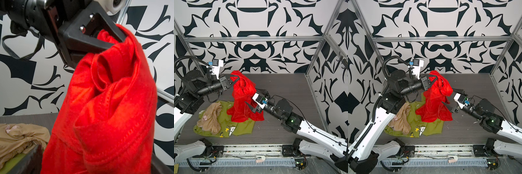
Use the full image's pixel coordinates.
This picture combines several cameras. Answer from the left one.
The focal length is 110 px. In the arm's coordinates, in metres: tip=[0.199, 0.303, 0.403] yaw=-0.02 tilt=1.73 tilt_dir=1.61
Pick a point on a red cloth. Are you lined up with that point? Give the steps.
Red cloth: pixel (102, 106)
Going straight down, the gripper lands at: (89, 149)
Gap right in the picture ≈ -0.004 m
Gap up in the picture ≈ 0.001 m
Picture right, in the arm's axes = (cos(yaw), sin(yaw)) = (cos(-0.02), sin(-0.02)) = (1.000, -0.020)
Picture up, in the arm's axes = (-sin(yaw), cos(yaw)) = (0.020, 1.000)
Move = gap right · picture right + gap up · picture up = -0.004 · (1.000, -0.020) + 0.001 · (0.020, 1.000) = (-0.004, 0.001) m
New position = tip + move = (0.199, 0.303) + (-0.004, 0.001) = (0.195, 0.304) m
Distance to move = √((-0.004)² + 0.001²) = 0.004 m
Lined up (within 0.02 m)? 0.004 < 0.02, so yes
